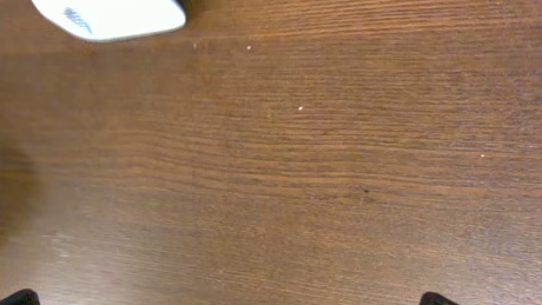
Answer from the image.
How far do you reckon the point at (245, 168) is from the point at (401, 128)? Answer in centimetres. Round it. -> 10
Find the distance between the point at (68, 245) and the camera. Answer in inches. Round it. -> 12
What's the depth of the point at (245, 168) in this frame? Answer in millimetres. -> 266
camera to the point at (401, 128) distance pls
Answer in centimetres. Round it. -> 25
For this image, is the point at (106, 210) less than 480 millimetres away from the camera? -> yes
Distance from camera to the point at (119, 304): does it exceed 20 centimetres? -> yes
